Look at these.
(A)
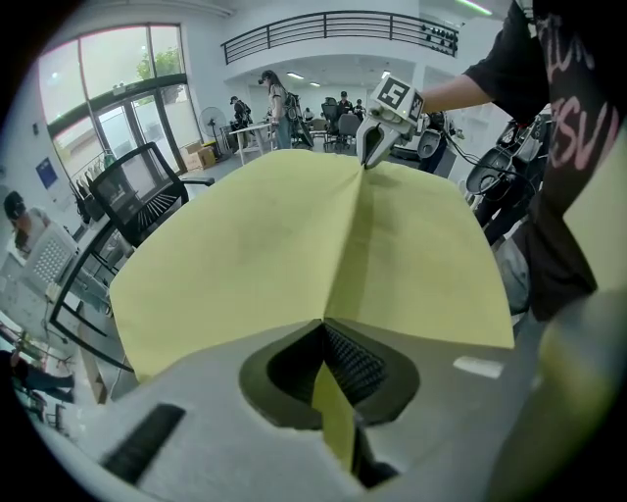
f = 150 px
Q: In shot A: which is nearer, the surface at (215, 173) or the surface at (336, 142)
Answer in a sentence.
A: Between the surface at (215, 173) and the surface at (336, 142), the one more in the foreground is the surface at (215, 173).
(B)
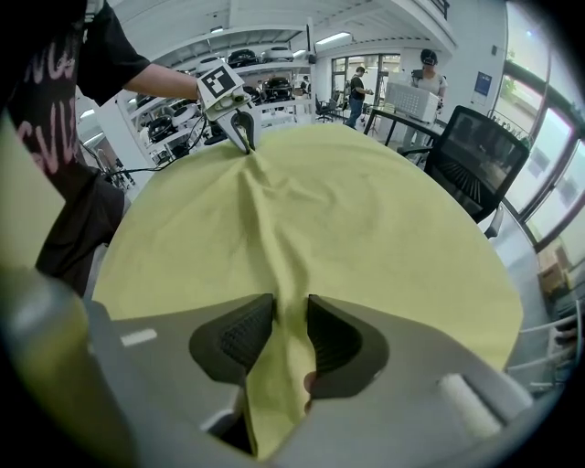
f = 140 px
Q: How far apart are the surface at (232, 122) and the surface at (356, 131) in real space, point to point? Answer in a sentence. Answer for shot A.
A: The surface at (232, 122) and the surface at (356, 131) sit about 3.27 m from each other.
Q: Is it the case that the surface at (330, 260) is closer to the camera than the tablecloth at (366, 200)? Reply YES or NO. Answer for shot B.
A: YES
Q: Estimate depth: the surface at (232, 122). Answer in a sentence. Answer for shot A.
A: The distance from the camera to the surface at (232, 122) comes out to 2.94 m.
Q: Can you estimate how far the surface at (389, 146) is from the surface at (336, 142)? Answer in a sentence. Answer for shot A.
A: Going straight from the surface at (336, 142) to the surface at (389, 146) covers 3.77 m.
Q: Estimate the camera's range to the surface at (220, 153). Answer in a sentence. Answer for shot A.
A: The distance between the lens and the surface at (220, 153) is 3.29 m.
